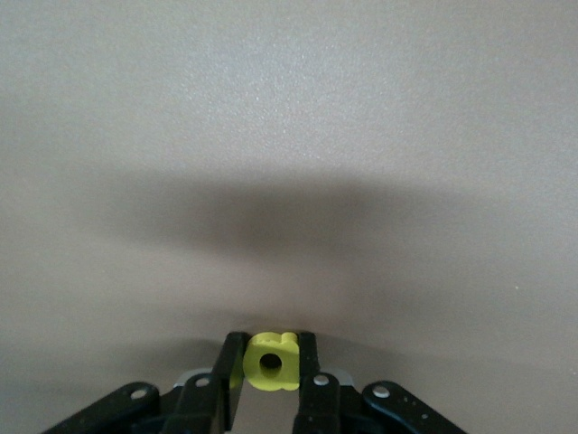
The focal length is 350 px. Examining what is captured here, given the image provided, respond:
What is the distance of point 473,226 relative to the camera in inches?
5.71

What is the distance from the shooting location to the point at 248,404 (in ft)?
0.528

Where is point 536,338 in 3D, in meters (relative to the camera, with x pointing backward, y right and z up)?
(-0.154, 0.109, -0.052)

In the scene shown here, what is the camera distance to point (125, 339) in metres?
0.154

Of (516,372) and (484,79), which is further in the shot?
(516,372)

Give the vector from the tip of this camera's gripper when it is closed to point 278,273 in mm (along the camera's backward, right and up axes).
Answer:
(16, 5, 40)

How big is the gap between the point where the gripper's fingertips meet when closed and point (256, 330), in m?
0.018

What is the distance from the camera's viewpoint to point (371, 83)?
5.29 inches

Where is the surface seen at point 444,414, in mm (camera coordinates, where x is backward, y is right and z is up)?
(-162, 71, -90)

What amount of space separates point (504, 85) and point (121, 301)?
0.590 feet

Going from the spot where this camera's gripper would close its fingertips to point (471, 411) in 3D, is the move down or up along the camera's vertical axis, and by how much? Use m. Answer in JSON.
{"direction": "down", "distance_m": 0.027}

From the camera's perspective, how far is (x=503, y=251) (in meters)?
0.147

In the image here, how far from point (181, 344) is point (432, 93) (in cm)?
14.9

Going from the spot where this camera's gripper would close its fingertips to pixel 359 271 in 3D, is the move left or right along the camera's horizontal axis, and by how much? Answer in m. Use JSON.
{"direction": "right", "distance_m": 0.039}

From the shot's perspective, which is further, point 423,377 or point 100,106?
point 423,377

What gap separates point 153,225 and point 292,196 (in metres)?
0.059

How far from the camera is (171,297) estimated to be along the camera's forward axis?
15.1 centimetres

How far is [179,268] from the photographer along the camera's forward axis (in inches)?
5.84

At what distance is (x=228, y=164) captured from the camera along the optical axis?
5.52 inches

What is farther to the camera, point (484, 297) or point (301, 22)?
point (484, 297)

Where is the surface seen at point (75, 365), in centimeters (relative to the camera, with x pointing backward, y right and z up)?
(-15.7, -9.8, -6.5)

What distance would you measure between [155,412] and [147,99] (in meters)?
0.111

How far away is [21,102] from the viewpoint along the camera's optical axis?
13.6 centimetres

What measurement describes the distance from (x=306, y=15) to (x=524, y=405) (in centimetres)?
19.4

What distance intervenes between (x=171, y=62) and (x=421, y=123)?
0.100 metres
